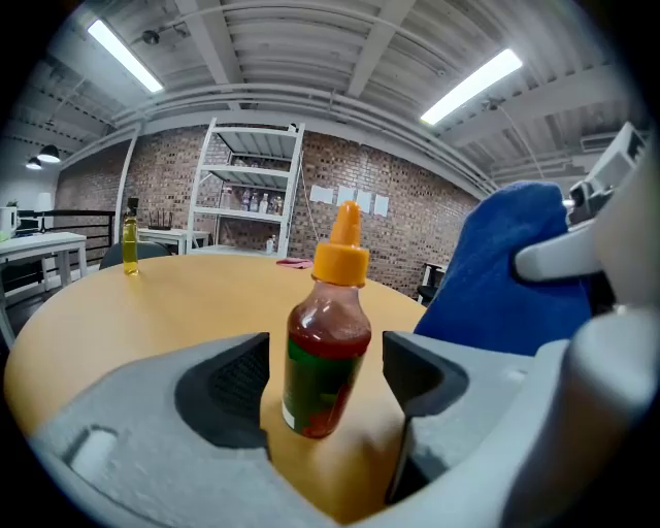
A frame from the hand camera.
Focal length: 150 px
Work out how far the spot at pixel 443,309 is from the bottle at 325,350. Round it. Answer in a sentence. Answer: Taking depth into account, the spot at pixel 443,309 and the bottle at 325,350 are 0.09 m apart.
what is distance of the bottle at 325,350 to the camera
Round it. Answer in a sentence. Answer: The camera's distance to the bottle at 325,350 comes out to 0.07 m.
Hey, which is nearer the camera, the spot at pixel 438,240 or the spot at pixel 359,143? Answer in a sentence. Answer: The spot at pixel 438,240 and the spot at pixel 359,143 differ in depth, and the closer of them is the spot at pixel 359,143.
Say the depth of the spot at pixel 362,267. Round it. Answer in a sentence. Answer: The camera sees the spot at pixel 362,267 at a depth of 0.08 m.
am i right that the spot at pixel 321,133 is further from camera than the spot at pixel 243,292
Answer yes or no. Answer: Yes
